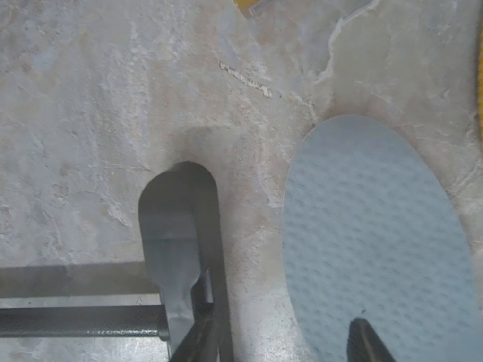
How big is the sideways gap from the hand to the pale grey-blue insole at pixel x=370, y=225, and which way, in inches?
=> 1.7 to the right
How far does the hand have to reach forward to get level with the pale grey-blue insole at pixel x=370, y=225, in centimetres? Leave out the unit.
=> 6.3
